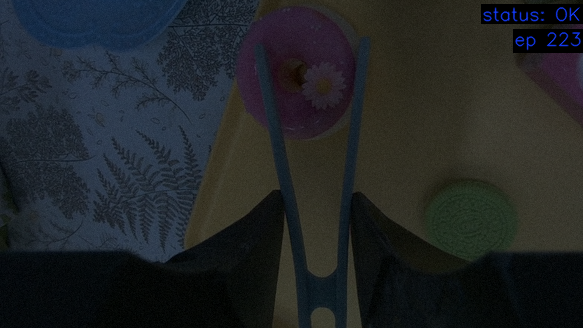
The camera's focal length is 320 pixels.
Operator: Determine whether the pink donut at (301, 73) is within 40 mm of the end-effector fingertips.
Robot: nope
